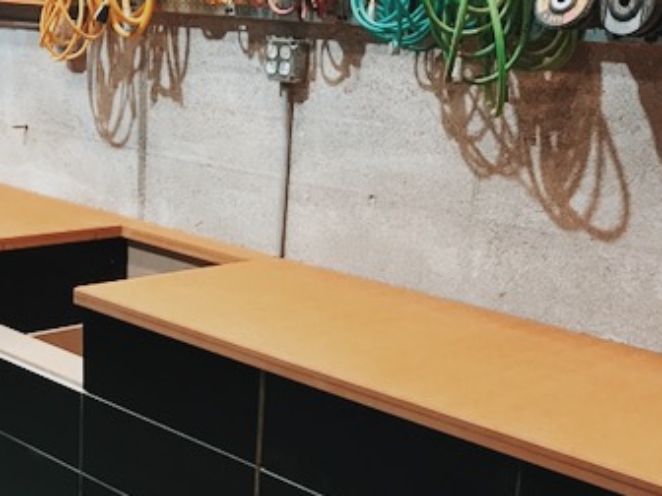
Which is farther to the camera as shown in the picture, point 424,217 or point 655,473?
point 424,217

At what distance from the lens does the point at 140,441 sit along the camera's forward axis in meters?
2.42

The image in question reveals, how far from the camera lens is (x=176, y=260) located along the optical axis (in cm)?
320

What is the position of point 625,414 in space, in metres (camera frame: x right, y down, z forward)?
(0.45, 0.26, 1.93)

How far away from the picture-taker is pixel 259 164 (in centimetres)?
306

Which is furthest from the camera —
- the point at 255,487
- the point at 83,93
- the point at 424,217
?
the point at 83,93

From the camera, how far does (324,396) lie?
6.73 ft

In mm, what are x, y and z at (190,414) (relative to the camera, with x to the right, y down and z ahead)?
(-263, 311, 2297)

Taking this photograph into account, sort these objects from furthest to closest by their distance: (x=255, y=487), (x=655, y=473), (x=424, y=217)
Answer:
(x=424, y=217) > (x=255, y=487) > (x=655, y=473)

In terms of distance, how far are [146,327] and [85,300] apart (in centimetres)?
18

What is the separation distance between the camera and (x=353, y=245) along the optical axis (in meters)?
2.85

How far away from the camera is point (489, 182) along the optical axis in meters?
2.58

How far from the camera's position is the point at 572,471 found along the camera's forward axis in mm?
1718

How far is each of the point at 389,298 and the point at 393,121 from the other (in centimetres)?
39

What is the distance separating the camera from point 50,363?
2711 millimetres

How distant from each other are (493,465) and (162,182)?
173cm

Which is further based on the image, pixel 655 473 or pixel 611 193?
pixel 611 193

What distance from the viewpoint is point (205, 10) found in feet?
10.2

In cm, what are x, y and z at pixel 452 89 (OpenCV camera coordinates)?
(25, -32, 262)

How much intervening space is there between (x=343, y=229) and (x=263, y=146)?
0.33 metres

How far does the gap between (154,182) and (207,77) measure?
13.6 inches

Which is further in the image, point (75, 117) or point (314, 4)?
point (75, 117)

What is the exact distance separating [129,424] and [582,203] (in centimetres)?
98
